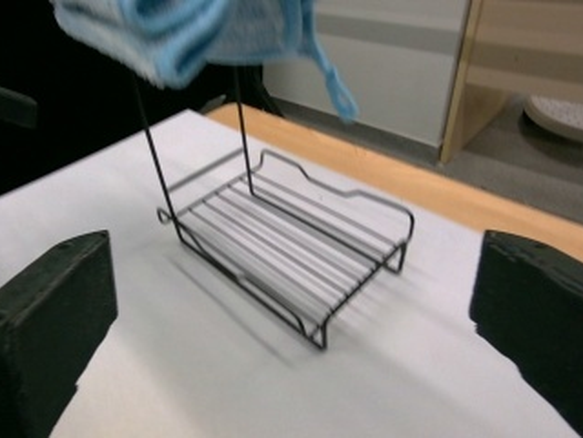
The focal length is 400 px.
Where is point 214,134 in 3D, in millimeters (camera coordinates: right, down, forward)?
(-120, -131, 603)

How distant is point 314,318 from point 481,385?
0.13 metres

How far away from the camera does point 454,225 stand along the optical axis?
41.8cm

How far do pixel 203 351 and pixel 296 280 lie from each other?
105mm

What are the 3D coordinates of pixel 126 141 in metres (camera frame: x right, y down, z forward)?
(-0.261, -0.123, 0.604)

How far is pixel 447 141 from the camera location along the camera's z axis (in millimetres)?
1537

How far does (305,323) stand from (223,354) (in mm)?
72

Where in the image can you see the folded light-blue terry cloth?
(181, 31)

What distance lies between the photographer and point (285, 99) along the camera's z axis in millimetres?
2007

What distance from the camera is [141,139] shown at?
60.5 centimetres

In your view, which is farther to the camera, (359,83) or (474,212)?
(359,83)

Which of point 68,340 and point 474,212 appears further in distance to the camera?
point 474,212

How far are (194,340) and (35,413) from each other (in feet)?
0.91

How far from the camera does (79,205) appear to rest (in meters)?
0.48

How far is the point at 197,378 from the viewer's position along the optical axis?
297mm

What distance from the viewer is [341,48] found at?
160.1 cm

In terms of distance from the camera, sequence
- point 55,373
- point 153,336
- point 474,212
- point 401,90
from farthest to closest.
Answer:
point 401,90
point 474,212
point 153,336
point 55,373

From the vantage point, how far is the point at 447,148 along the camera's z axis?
155.5cm
